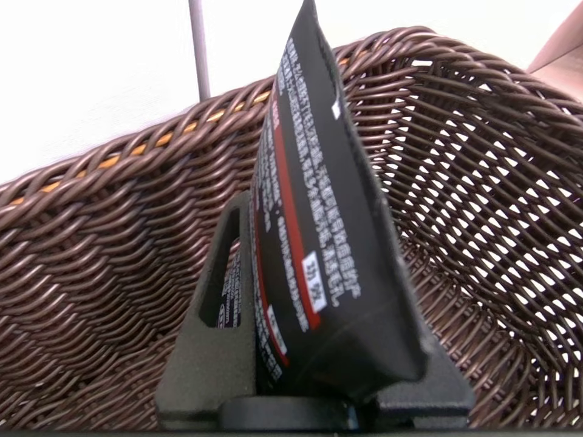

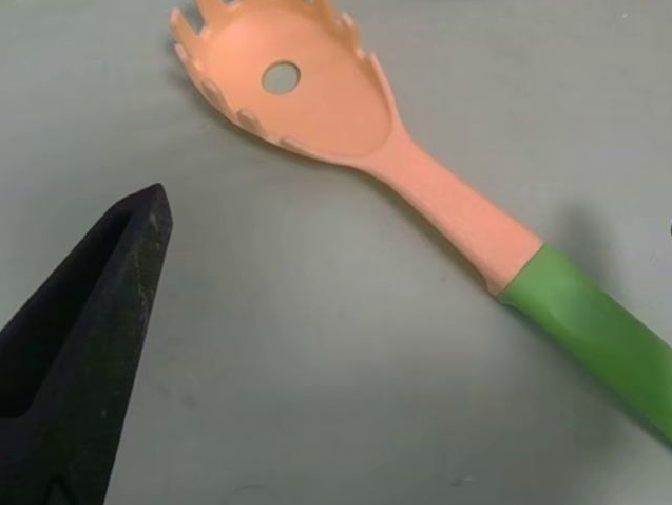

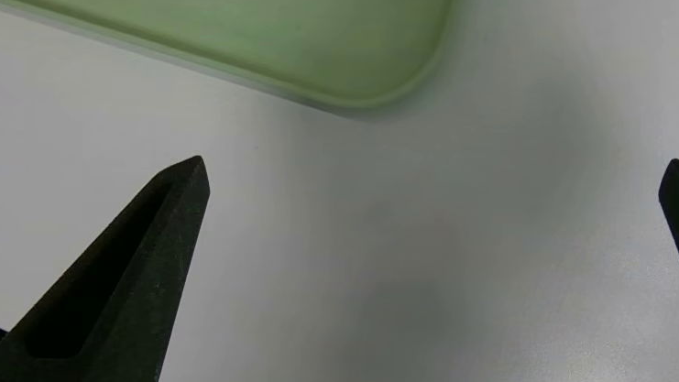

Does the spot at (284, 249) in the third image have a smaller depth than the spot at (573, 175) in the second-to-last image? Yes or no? No.
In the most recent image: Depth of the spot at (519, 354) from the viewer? Roughly 214 mm.
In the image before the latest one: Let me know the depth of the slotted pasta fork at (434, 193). Roughly 147 mm.
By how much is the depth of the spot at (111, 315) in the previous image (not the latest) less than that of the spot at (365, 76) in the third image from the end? 85 mm.
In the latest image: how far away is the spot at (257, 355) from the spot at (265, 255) Roughly 42 mm.
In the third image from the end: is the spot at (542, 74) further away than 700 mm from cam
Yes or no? No.
